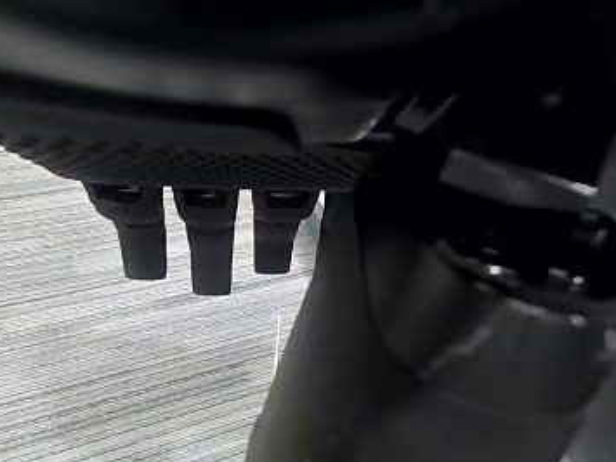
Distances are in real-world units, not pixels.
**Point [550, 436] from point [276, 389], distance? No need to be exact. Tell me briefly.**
I'd say 0.04 meters.

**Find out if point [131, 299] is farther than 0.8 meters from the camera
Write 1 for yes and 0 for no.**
0

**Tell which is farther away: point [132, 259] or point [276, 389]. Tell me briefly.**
It's point [132, 259].

